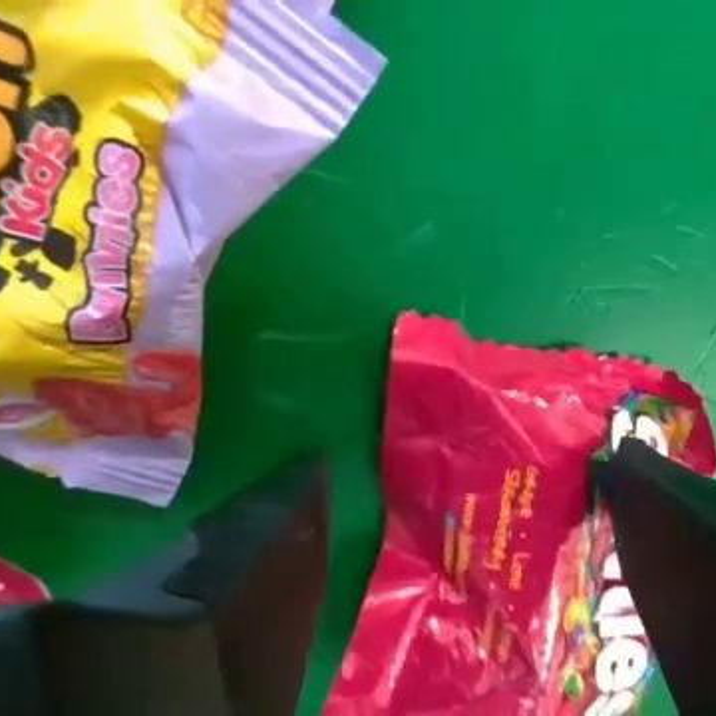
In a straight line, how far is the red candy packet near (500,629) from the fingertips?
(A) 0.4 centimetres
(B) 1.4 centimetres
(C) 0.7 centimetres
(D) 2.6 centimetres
(D)
